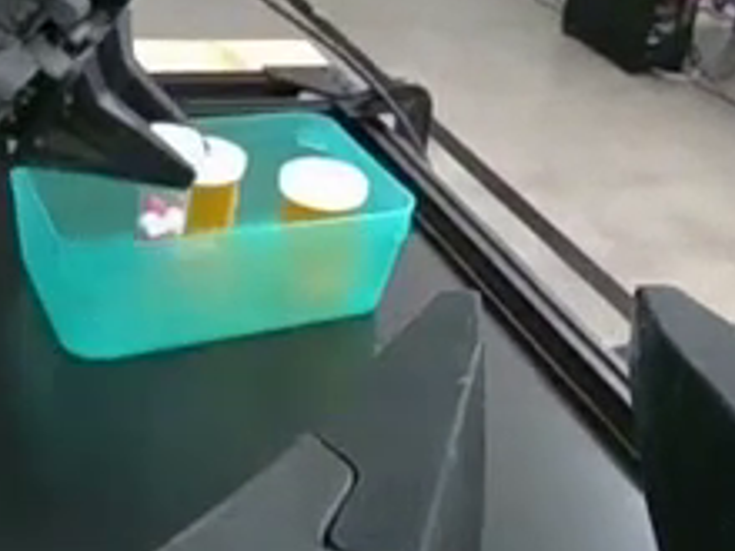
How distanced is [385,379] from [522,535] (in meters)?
0.396

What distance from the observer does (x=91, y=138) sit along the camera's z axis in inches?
18.81

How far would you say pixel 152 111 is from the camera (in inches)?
20.20

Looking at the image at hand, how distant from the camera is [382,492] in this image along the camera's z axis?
6.8 cm

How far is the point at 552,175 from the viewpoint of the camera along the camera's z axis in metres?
2.745

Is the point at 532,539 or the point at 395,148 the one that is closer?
the point at 532,539

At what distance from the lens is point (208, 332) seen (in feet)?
1.784

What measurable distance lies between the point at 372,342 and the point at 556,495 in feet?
0.432

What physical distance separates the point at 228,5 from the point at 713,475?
11.529 ft

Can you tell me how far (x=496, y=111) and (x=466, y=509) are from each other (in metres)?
3.035

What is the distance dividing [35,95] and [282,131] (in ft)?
0.675

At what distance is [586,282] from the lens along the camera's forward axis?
229.8 cm

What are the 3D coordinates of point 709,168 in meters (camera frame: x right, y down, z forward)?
(0.945, -0.294, 2.928)

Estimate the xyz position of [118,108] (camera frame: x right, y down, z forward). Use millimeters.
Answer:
(-107, -73, 480)

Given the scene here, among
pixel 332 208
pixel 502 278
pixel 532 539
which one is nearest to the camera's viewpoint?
pixel 532 539

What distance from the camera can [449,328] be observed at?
3.82 inches

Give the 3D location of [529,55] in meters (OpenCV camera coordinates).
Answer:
(0.538, -0.731, 3.538)

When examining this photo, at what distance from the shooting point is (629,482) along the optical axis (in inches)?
19.75

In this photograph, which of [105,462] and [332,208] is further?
[332,208]

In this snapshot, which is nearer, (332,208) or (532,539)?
(532,539)

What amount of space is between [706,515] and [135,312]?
44.9 centimetres

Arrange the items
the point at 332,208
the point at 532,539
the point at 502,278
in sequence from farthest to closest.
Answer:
1. the point at 502,278
2. the point at 332,208
3. the point at 532,539

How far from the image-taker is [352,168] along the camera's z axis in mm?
588
